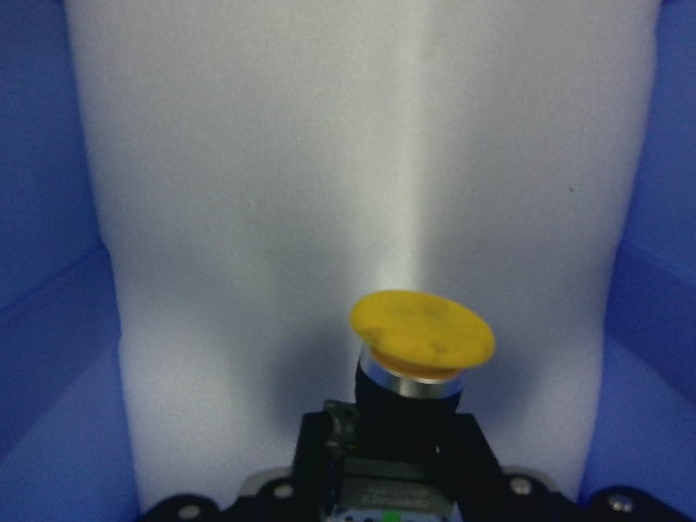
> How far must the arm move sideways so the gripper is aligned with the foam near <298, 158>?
The sideways correction needed to align the end effector with the foam near <298, 158> is 28mm left.
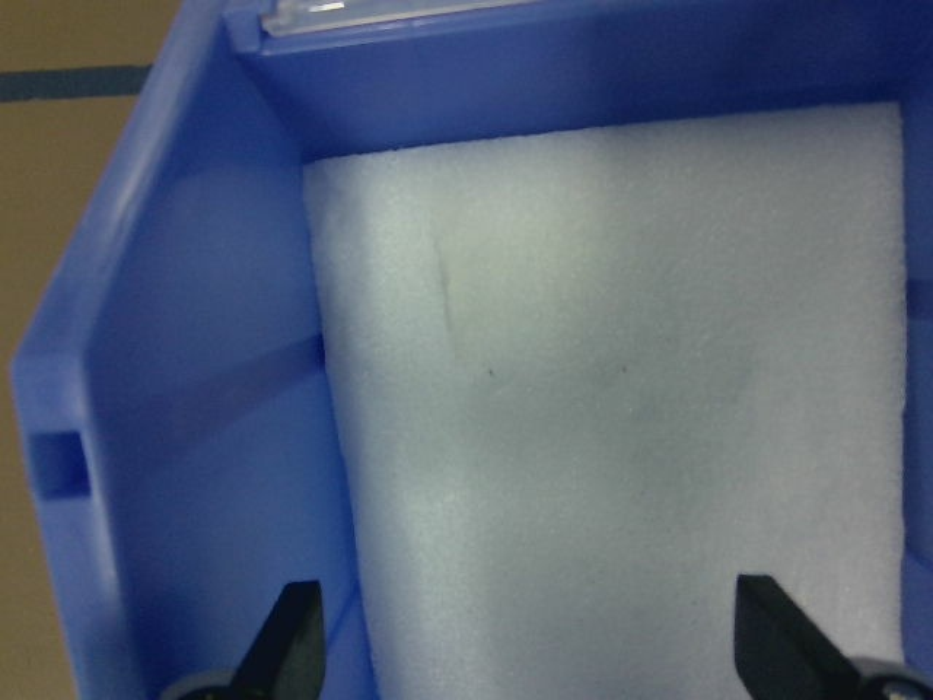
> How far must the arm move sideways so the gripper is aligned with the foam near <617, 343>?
The sideways correction needed to align the end effector with the foam near <617, 343> is 32mm right.
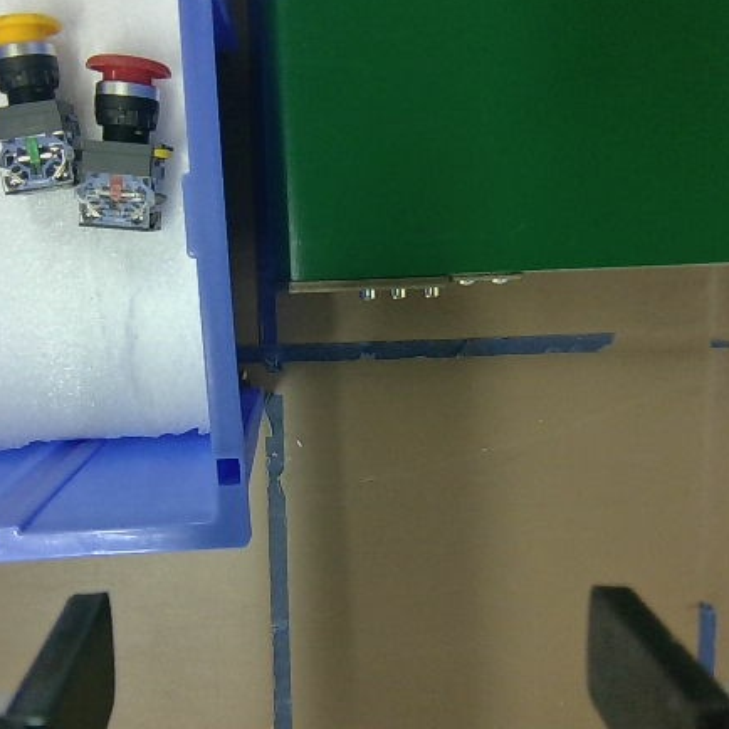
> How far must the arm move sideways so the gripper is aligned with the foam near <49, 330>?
The sideways correction needed to align the end effector with the foam near <49, 330> is 133mm left.
